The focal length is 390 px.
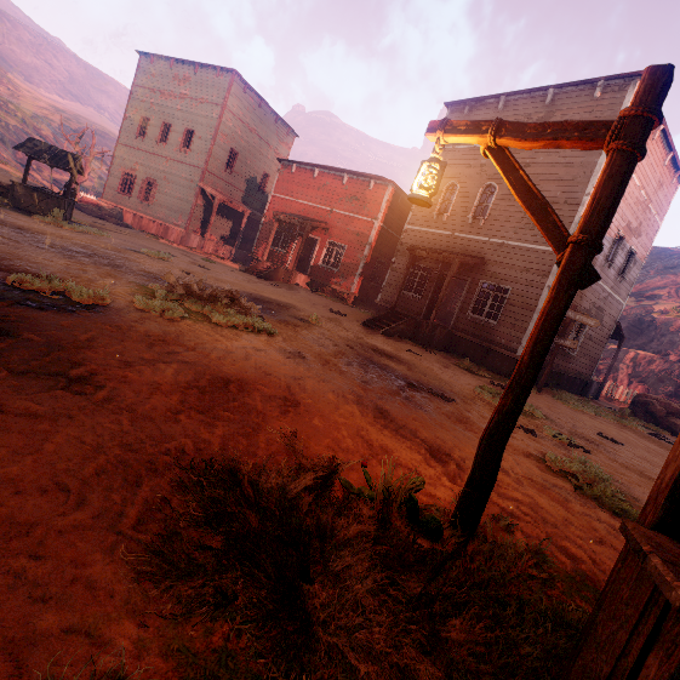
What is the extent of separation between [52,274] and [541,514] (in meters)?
7.50

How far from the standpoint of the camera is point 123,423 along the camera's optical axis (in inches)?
111

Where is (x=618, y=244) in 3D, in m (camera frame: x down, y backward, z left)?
(-4.05, -15.99, -11.78)

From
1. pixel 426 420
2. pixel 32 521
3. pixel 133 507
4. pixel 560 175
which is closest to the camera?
pixel 32 521

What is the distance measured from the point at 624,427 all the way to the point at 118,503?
48.3 feet

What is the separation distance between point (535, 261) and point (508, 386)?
43.9 ft

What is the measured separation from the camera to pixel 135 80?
2642 cm

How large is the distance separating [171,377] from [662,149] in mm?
20534

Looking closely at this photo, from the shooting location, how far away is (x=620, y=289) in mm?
17622

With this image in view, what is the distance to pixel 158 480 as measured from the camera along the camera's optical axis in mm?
2338

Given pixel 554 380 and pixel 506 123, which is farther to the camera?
pixel 554 380

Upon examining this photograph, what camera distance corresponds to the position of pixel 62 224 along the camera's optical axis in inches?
486

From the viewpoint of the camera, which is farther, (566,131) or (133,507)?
(566,131)

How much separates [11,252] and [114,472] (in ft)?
21.4

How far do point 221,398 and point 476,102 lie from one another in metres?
19.2

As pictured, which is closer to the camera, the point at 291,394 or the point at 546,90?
the point at 291,394

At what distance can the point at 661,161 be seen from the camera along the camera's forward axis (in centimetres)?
1571

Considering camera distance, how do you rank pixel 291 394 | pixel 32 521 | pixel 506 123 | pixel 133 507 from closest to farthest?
pixel 32 521 → pixel 133 507 → pixel 506 123 → pixel 291 394

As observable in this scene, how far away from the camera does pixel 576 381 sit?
18426 millimetres

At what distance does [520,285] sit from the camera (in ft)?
47.4

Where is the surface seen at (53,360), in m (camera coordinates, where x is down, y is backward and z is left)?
(0.17, -3.39, 2.45)

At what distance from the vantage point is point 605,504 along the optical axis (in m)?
4.65

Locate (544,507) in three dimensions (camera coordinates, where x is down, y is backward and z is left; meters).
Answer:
(1.74, -4.03, -2.14)
